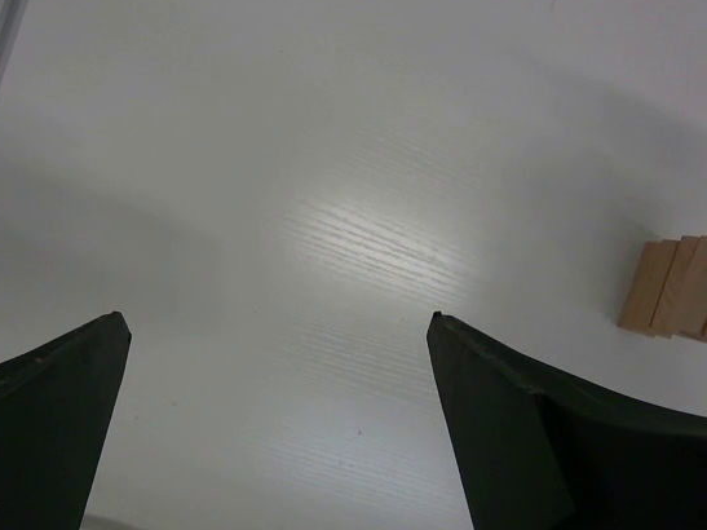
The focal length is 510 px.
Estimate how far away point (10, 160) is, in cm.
32.1
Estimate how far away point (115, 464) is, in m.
0.35
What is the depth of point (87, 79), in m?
0.32
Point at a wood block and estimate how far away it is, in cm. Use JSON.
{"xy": [657, 257], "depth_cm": 39.7}
